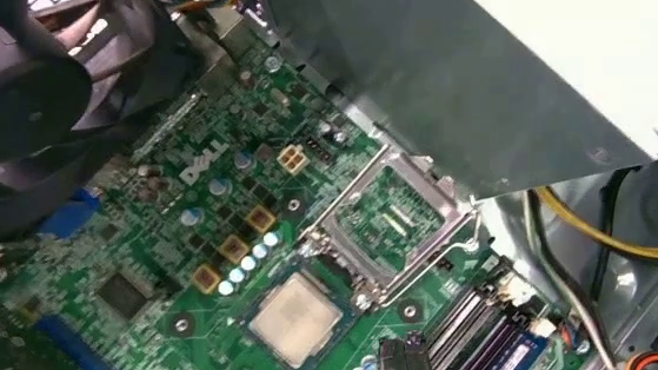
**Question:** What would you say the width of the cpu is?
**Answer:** 1.3 in

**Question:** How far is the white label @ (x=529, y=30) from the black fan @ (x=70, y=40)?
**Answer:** 5.0 in

